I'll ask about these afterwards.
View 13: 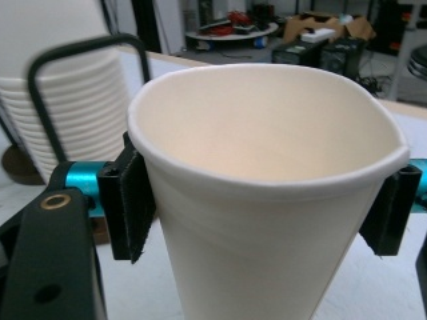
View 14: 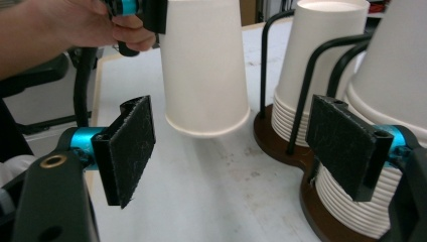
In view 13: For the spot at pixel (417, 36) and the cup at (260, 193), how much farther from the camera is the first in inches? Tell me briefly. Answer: The spot at pixel (417, 36) is 53.6 inches farther back.
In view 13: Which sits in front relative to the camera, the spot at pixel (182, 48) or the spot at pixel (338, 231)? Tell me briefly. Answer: That's the spot at pixel (338, 231).
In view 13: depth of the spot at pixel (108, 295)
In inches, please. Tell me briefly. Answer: Around 6.9 inches.
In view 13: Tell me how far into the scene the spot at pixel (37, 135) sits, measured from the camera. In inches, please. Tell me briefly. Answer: About 7.0 inches.
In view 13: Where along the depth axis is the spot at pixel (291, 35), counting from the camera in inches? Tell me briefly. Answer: The camera is 93.6 inches from the spot at pixel (291, 35).
